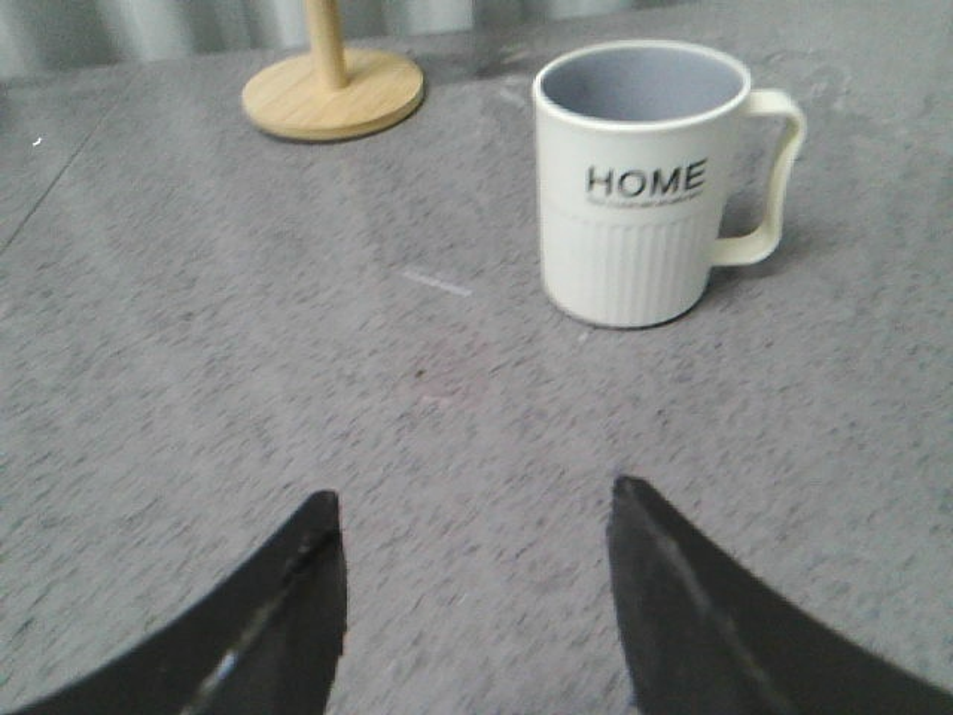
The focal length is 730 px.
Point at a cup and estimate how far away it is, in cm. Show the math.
Pixel: (603, 93)
Endpoints: (666, 40), (678, 314)
Apparent size = √((678 - 666)² + (314 - 40)²) = 274 px
Actual size ≈ 11.8 cm
Depth = focal length · actual size / apparent size = 730 · 11.8 / 274 = 31.4 cm
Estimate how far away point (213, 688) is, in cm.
6.4
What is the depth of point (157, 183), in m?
0.46
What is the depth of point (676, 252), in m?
0.30
